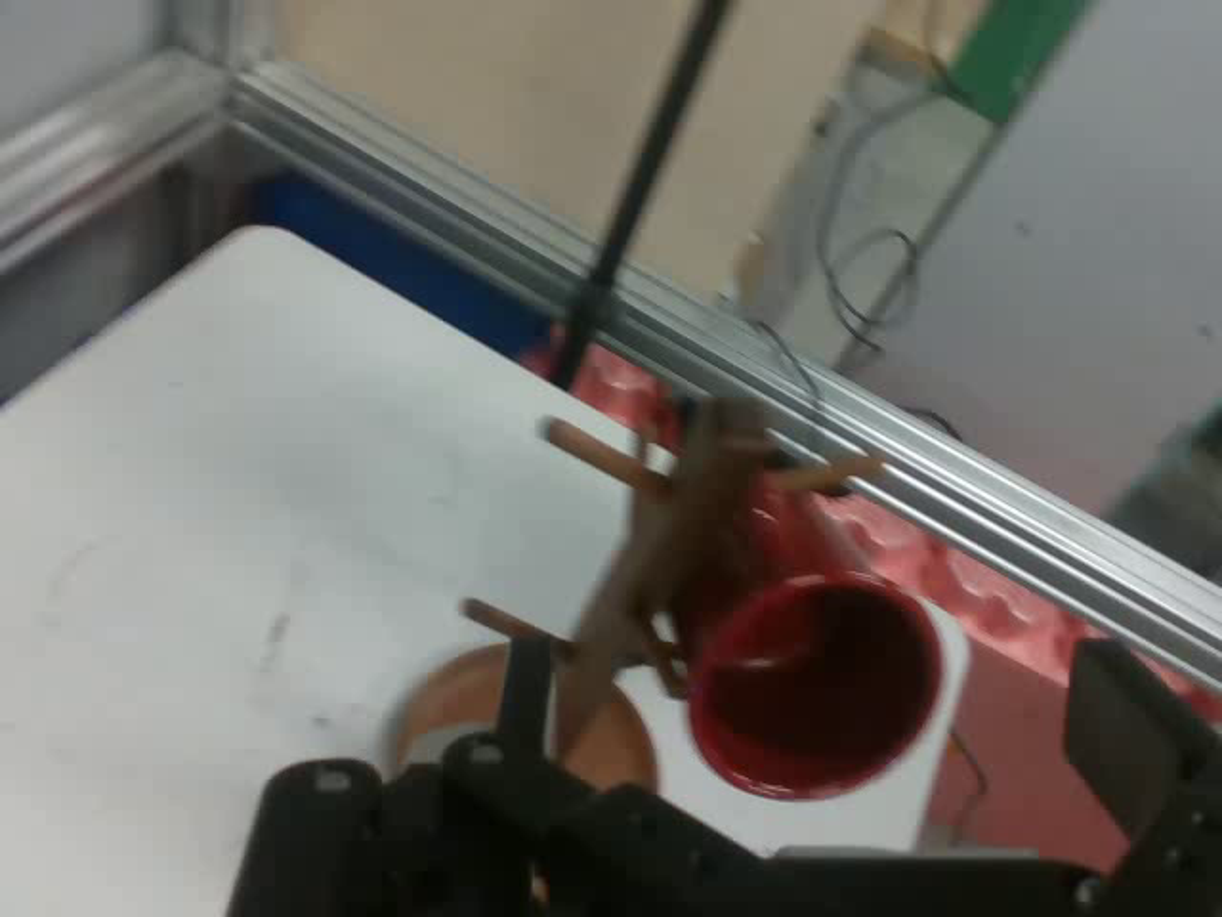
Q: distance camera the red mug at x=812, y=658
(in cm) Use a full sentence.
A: The estimated depth of the red mug at x=812, y=658 from the camera is 49.9 centimetres.
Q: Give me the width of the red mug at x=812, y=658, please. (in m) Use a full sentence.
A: The physical width of the red mug at x=812, y=658 comes out to 0.104 metres.
